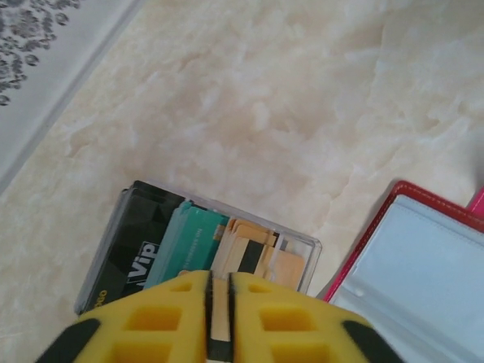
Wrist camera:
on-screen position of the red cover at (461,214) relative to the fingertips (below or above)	above
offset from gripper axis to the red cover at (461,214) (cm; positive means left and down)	[-14.6, 3.6]
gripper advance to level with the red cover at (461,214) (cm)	9.3
